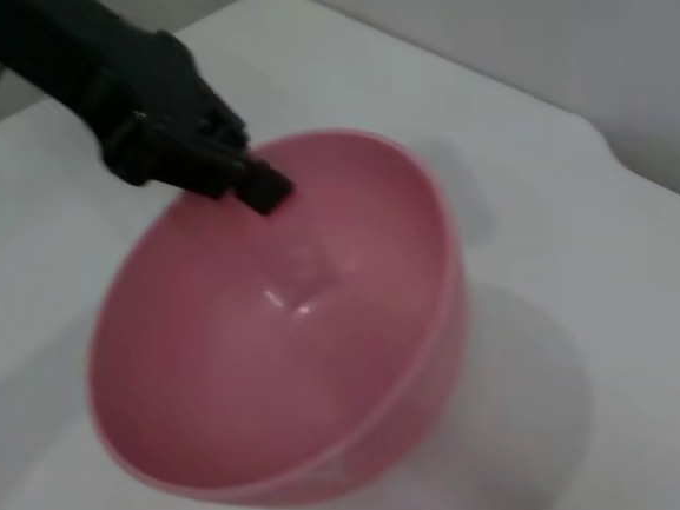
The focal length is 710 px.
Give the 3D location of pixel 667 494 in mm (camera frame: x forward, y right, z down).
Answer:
(276, 127, 93)

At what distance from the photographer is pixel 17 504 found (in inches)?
13.75

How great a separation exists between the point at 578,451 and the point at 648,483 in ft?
0.09

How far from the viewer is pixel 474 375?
0.34 m

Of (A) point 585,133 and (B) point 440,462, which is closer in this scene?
(B) point 440,462

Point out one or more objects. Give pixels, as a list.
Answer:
- pink bowl (321, 333)

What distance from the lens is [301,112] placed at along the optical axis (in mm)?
538

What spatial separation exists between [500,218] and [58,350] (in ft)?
0.87

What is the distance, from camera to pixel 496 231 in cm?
40.3

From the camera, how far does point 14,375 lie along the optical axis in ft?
1.35

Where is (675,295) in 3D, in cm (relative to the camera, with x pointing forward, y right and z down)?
(34.1, 16.1, 1.9)

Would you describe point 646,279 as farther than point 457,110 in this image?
No

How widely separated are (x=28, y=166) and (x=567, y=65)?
0.41 meters

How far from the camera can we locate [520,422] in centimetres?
31.2

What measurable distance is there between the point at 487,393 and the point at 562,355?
4.0 cm

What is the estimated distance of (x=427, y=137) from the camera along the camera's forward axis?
1.595 feet

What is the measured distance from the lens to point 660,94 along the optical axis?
0.40m
